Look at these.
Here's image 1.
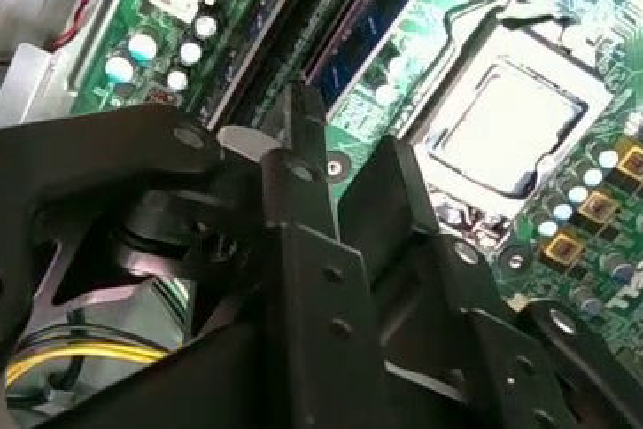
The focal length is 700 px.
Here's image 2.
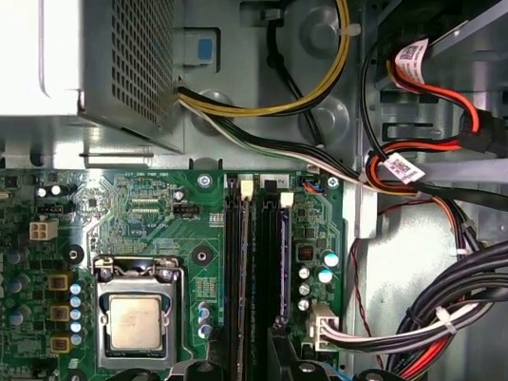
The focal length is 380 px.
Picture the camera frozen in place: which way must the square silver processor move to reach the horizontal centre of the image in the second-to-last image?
left
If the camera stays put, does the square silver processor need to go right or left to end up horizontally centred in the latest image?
right
